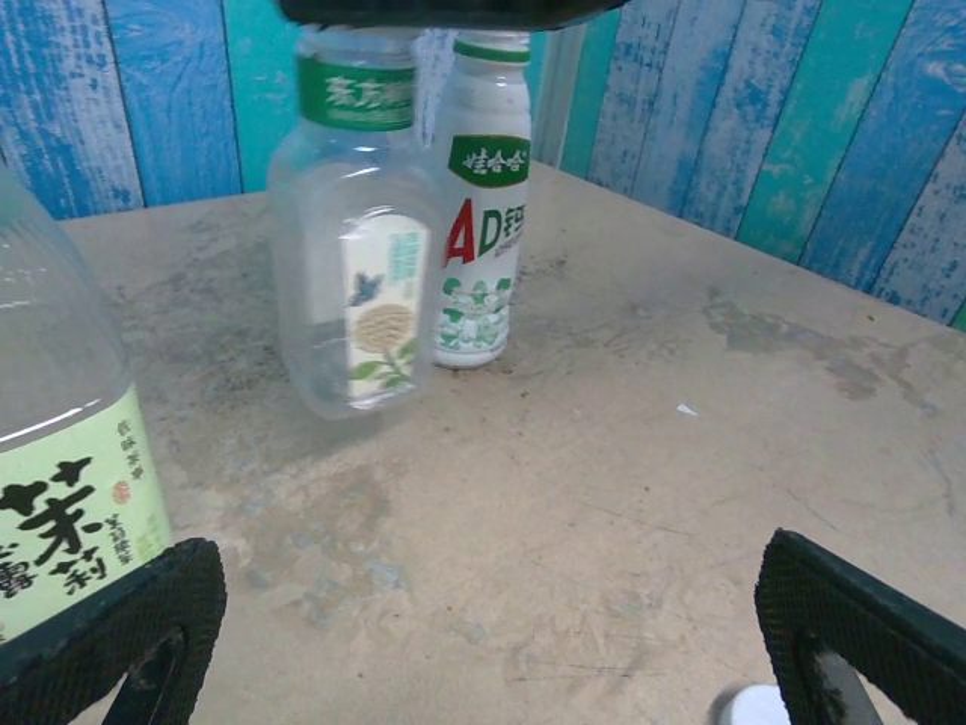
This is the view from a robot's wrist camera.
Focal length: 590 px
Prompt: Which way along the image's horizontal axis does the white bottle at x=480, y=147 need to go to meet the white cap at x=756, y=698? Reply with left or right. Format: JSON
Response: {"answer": "right"}

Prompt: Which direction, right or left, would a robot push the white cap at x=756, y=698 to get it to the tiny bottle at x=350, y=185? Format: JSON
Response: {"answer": "left"}

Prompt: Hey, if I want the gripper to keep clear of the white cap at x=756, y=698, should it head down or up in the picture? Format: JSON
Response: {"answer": "up"}

